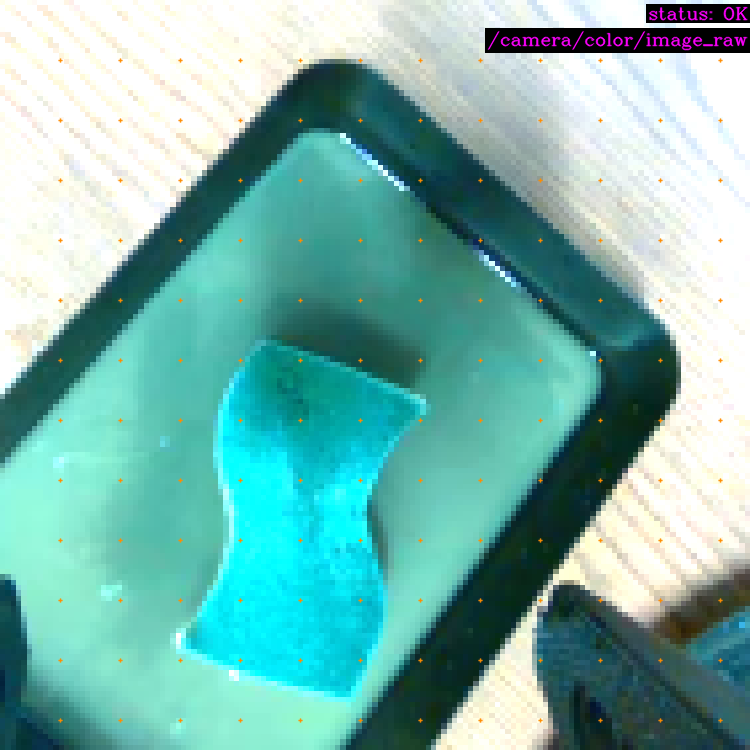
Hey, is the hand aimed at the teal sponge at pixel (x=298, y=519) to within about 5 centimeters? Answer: no
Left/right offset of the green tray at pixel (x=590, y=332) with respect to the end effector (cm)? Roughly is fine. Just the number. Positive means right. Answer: 13
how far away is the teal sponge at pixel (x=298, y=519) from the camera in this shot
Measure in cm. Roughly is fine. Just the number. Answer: 24
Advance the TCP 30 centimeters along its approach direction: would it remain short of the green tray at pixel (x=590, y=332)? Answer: no
